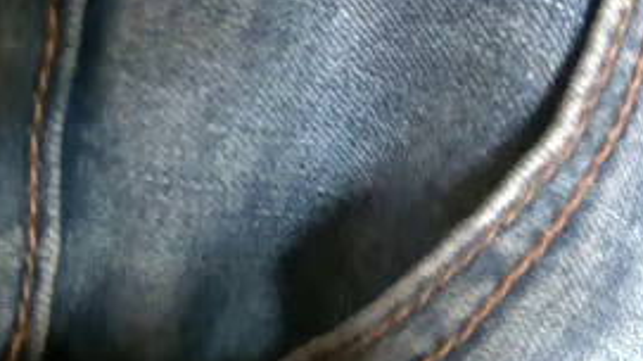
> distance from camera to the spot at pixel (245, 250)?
9.5 cm
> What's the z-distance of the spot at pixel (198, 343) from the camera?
9.6 cm
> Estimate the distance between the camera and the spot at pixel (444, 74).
9.4 cm
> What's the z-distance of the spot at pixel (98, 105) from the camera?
8.8 cm
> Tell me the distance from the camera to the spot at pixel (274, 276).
9.6 cm
